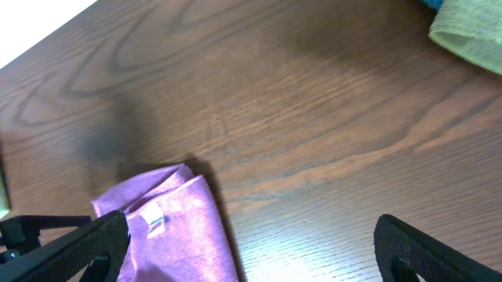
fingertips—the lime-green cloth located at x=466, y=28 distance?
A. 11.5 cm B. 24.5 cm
B. 24.5 cm
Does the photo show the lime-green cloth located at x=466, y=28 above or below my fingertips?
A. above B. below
A. above
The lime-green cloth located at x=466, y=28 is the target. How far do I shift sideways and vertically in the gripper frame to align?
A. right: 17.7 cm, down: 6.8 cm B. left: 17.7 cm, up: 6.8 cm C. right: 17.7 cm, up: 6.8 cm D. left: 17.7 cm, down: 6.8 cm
C. right: 17.7 cm, up: 6.8 cm
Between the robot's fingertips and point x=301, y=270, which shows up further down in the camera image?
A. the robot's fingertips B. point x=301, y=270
B. point x=301, y=270
